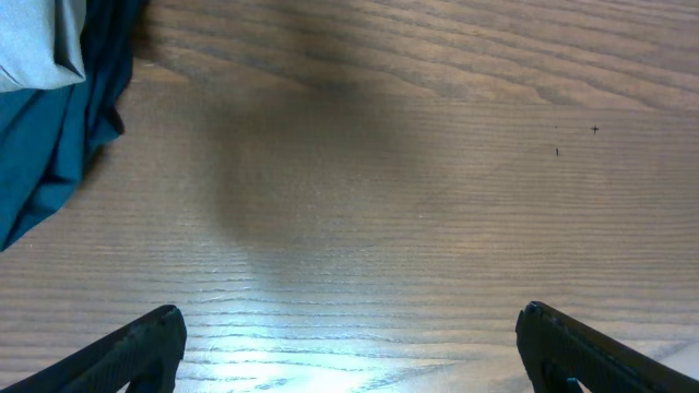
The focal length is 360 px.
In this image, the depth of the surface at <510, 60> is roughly 25.7 centimeters.
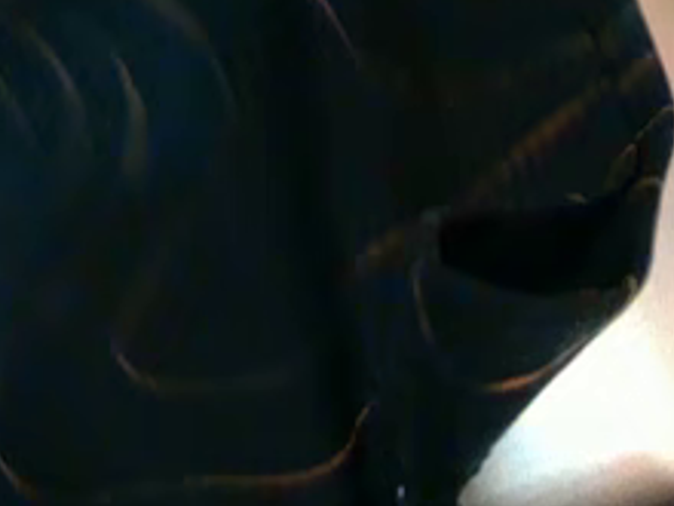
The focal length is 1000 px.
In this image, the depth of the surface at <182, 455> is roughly 24.4 centimeters.
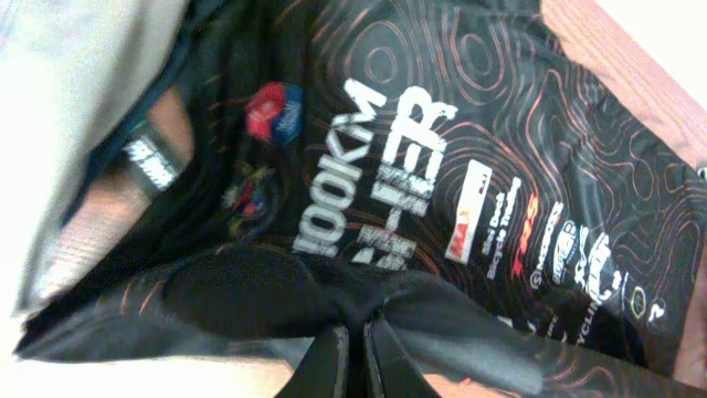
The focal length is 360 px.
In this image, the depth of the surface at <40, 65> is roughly 11.6 centimeters.
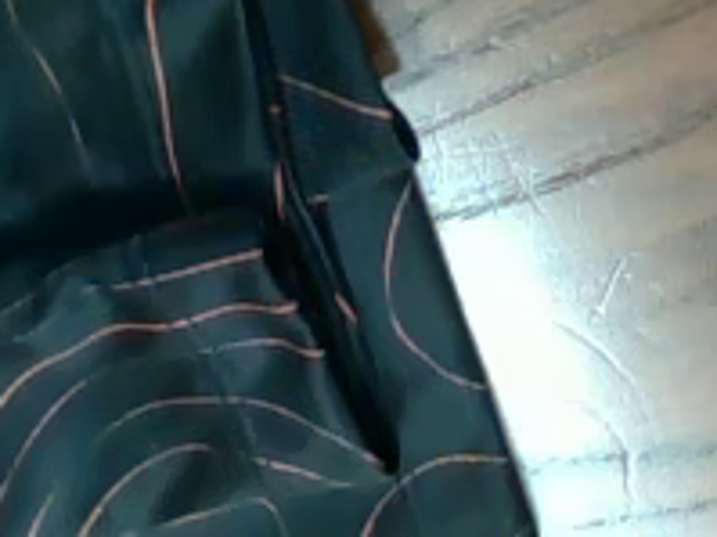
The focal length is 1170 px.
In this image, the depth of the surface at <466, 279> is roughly 18.8 centimeters.
